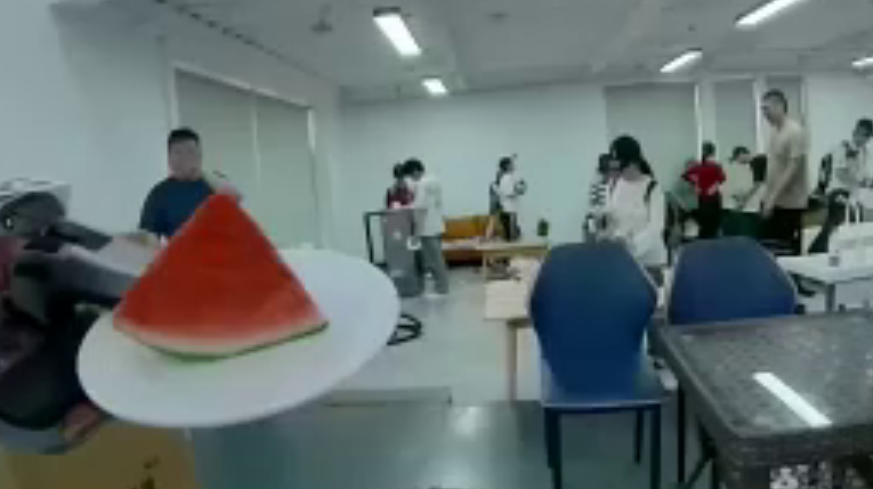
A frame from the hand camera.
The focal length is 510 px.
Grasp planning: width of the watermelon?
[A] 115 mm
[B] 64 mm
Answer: B
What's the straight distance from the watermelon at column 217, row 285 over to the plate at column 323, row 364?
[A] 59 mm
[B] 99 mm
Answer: A
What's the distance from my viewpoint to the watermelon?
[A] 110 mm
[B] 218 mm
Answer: B
